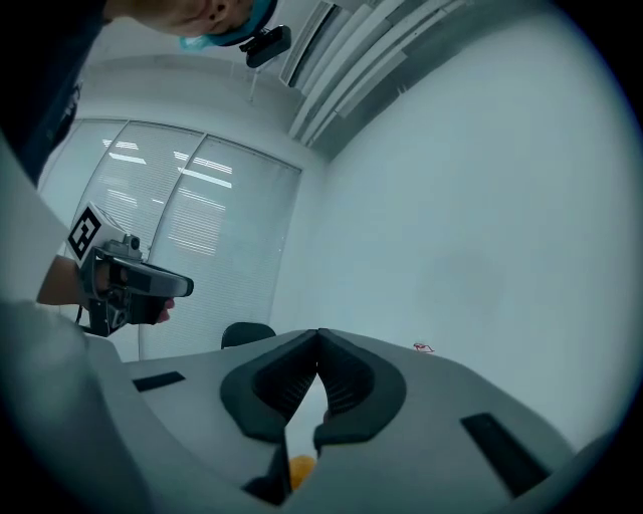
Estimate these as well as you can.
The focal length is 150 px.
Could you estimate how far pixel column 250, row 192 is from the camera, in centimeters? roughly 135.9 centimeters
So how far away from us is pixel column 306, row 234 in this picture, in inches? roughly 61.9 inches
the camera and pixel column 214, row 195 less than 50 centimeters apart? no
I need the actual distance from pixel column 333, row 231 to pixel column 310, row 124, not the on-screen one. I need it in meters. roughly 1.324 meters
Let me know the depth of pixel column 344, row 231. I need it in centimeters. roughly 108.5 centimeters
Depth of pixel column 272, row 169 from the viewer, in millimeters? roughly 1499 millimeters
